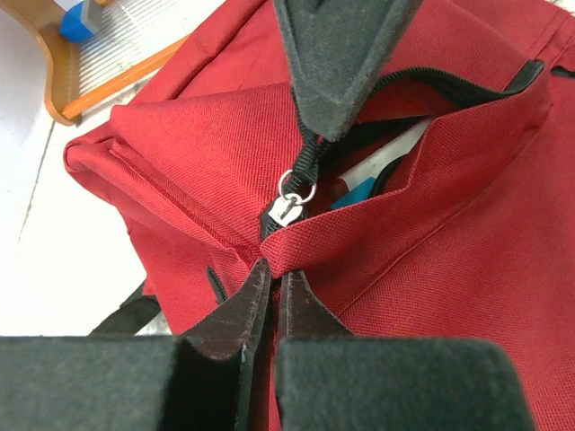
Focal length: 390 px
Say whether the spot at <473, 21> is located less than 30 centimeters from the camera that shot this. Yes.
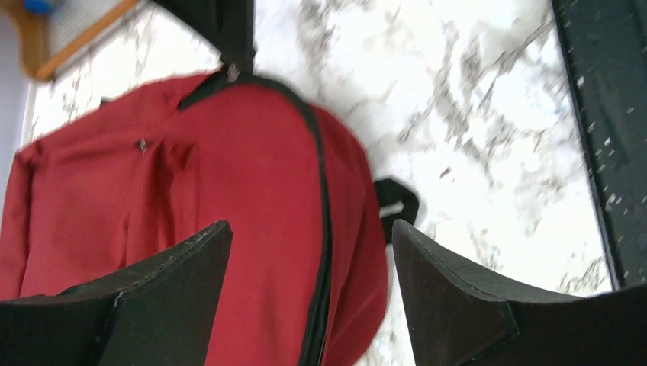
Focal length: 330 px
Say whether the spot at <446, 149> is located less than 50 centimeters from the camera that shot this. Yes.
